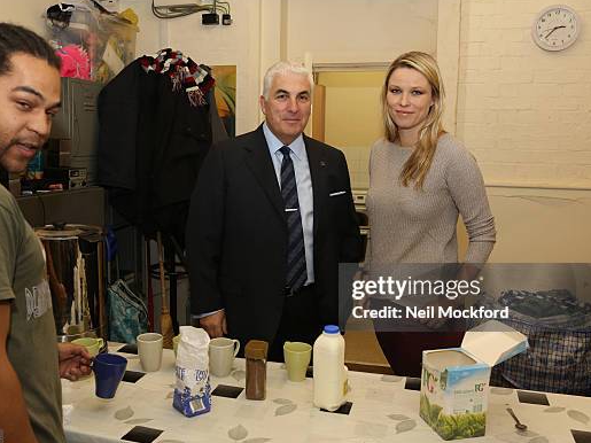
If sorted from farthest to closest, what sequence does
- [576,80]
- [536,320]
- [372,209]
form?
[576,80] > [536,320] > [372,209]

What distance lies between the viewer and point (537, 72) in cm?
359

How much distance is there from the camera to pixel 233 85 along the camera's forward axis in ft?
13.2

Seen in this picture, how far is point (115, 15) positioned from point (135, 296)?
1.67 metres

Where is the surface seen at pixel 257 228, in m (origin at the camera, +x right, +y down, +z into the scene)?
(-0.13, 0.03, 2.15)

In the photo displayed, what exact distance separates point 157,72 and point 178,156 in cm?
49

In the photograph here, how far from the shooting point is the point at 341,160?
7.67 feet

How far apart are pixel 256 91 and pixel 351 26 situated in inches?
29.1

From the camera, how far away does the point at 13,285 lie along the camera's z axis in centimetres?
96

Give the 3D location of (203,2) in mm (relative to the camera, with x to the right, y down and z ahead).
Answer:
(-600, -1429, 3981)

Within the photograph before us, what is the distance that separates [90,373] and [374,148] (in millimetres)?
1241

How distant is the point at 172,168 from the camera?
328 centimetres

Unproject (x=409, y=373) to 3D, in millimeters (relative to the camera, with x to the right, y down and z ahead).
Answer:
(370, 496, 2015)

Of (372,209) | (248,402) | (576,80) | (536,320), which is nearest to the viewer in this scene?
(248,402)

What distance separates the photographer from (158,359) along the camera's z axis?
166cm

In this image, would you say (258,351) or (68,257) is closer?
(258,351)

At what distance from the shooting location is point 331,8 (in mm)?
3979

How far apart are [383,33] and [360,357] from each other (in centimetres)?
206

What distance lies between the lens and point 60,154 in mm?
3040

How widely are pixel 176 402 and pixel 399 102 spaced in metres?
1.20

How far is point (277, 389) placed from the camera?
5.12ft

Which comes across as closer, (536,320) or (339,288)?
(339,288)

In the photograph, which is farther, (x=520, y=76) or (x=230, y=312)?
(x=520, y=76)
